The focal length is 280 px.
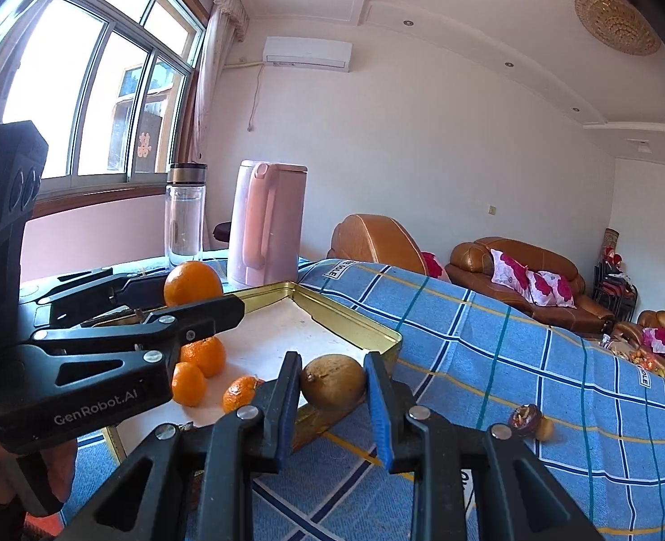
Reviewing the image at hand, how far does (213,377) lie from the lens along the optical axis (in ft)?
0.79

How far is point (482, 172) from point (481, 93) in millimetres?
916

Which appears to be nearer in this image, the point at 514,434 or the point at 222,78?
the point at 514,434

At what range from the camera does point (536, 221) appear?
2.58 metres

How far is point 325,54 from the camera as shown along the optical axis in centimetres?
192.9

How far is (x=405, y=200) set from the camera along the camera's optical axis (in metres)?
2.53

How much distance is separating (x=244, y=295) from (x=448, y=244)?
104.34 inches

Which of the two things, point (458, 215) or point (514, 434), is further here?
point (458, 215)

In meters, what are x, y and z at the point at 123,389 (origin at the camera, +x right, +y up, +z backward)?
(-0.066, -0.036, -0.063)

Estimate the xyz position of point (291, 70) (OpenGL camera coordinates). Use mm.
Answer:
(-382, 1904, -2097)

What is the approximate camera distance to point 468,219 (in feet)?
8.47

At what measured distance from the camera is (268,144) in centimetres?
232.5

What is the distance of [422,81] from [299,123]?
1.31 meters

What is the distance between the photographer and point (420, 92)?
2.21m

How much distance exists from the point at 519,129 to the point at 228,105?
10.156 feet

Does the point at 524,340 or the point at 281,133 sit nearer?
the point at 524,340

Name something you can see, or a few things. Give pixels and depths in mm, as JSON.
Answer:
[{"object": "brown round fruit", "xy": [333, 380], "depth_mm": 100}]

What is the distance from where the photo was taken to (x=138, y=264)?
0.44 m
